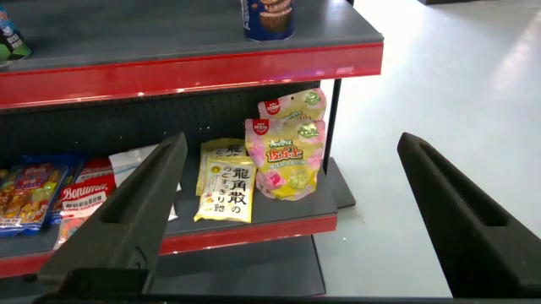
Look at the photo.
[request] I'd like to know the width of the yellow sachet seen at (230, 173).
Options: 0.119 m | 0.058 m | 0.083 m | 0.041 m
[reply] 0.119 m
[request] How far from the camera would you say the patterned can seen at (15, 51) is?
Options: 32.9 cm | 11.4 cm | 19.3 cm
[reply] 32.9 cm
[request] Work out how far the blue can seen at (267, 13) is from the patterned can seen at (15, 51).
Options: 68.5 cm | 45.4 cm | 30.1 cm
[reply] 30.1 cm
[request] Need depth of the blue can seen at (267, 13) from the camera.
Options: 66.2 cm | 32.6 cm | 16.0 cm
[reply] 32.6 cm
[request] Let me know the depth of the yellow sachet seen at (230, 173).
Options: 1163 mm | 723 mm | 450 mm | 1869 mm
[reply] 723 mm
